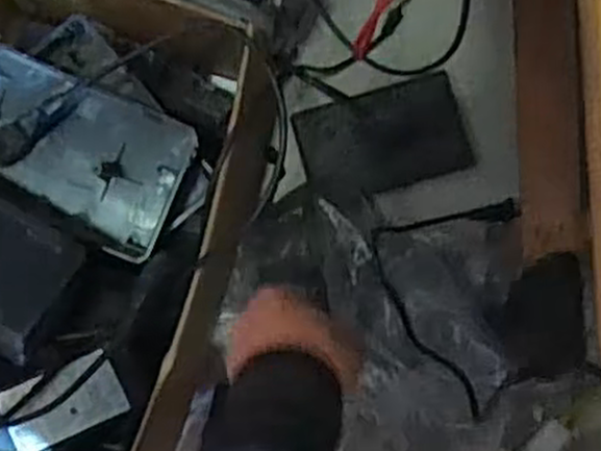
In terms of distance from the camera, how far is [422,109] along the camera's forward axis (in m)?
0.789

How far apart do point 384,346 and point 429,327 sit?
43mm

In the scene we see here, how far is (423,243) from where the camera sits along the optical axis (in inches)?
28.14

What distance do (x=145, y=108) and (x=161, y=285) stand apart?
0.131m

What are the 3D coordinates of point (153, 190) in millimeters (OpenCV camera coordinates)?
(-110, -26, 632)

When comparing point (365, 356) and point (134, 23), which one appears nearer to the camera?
point (365, 356)

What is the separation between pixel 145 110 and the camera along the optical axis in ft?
2.031

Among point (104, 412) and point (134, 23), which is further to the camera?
point (134, 23)

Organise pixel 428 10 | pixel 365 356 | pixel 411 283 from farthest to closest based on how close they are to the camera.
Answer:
1. pixel 428 10
2. pixel 411 283
3. pixel 365 356

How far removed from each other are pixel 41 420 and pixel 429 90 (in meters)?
0.448

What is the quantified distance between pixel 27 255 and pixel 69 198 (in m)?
0.107

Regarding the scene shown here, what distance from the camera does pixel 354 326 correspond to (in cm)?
61.6

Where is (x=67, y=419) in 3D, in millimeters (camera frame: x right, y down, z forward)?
(-177, 147, 625)

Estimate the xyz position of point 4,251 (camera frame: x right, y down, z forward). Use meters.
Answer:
(-0.188, 0.017, 0.535)

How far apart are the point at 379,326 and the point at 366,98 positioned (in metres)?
0.256

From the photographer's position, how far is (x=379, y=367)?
0.601 m

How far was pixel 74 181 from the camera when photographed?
63.2 cm

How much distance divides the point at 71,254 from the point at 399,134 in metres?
0.363

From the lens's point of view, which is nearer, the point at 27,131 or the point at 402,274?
the point at 27,131

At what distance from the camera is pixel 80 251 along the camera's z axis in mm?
560

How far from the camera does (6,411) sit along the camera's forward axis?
0.615 m

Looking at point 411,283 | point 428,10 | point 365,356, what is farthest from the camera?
point 428,10

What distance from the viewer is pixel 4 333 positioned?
53.8 centimetres
